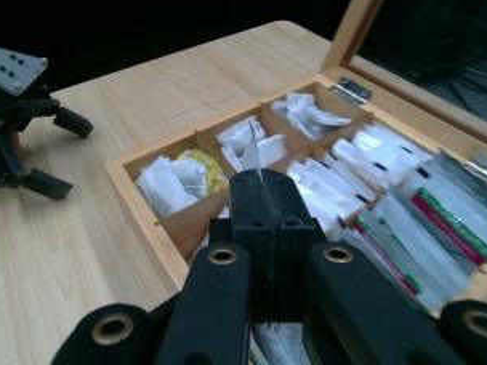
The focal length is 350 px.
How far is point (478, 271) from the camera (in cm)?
19.9
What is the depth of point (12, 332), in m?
0.256
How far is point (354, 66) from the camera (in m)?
0.332
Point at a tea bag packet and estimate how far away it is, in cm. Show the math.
Pixel: (402, 224)
Endpoints: (381, 198), (461, 292)
Size in pixels = sqrt((461 - 381)^2 + (292 - 198)^2) = 123 px
Real size ≈ 6.9 cm
Distance from the camera = focal length * real size / size in pixels = 350 * 6.9 / 123 = 19.6 cm
